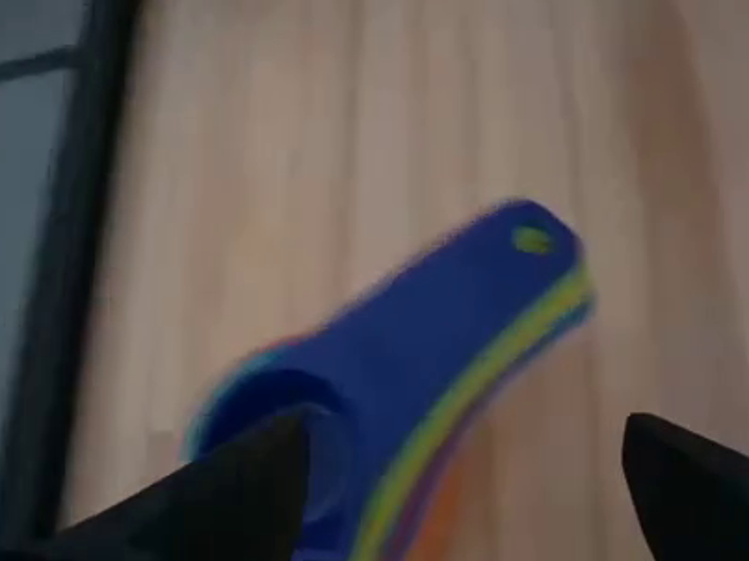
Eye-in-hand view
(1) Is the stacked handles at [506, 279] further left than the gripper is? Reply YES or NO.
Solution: NO.
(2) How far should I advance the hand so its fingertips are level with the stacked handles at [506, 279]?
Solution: 6.1 cm.
